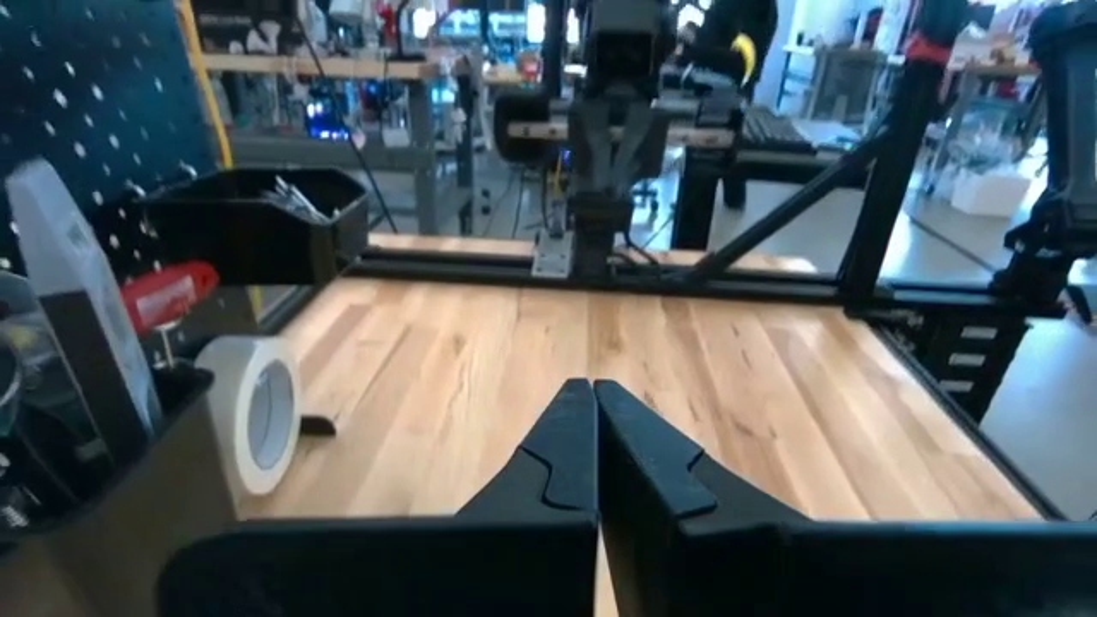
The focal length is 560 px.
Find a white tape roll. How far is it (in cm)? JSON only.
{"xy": [249, 360], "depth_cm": 37.7}
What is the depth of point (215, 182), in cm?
36.8
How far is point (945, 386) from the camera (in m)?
0.79
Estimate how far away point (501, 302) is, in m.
0.74
